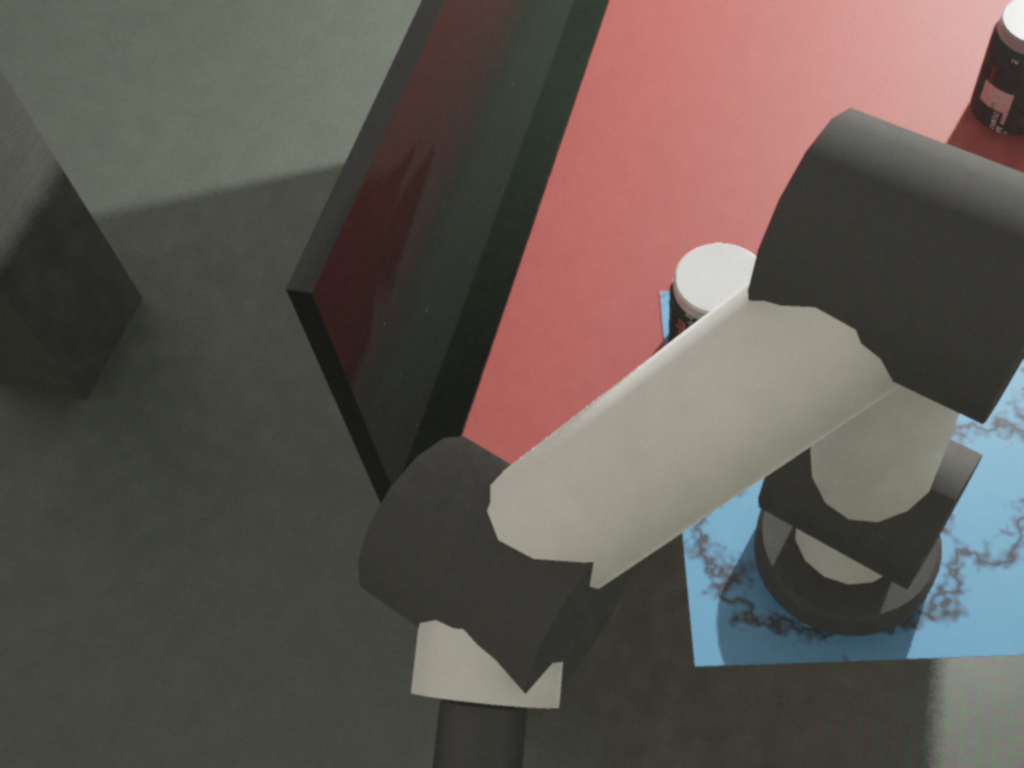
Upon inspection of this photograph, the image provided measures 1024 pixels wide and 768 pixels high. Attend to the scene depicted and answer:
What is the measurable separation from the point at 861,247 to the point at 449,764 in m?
0.32

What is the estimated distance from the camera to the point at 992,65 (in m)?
1.03

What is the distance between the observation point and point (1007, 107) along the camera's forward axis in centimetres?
104.6

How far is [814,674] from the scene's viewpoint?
1.55m

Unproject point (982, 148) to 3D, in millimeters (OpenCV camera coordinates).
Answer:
(456, -228, 1071)

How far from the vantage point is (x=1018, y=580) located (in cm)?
83.3

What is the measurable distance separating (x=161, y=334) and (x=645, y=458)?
1.65m

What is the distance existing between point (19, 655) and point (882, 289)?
160.0 cm

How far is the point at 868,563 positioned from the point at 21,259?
56.32 inches

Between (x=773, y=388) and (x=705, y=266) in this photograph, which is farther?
(x=705, y=266)

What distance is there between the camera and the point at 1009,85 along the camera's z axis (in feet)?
3.37

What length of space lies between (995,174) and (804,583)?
42.8 cm

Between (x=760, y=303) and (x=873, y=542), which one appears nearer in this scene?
(x=760, y=303)

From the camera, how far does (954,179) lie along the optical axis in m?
0.45

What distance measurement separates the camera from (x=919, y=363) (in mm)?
457

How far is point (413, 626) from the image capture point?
1.65m

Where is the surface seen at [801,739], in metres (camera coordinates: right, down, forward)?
(0.394, 0.484, 1.505)

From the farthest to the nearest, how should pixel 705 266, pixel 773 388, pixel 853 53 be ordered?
pixel 853 53
pixel 705 266
pixel 773 388

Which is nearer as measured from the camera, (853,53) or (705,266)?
(705,266)

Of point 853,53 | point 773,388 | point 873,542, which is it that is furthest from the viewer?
point 853,53

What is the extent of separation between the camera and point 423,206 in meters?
0.96

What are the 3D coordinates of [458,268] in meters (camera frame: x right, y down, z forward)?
(-0.053, -0.114, 1.092)

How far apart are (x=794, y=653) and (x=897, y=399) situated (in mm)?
347
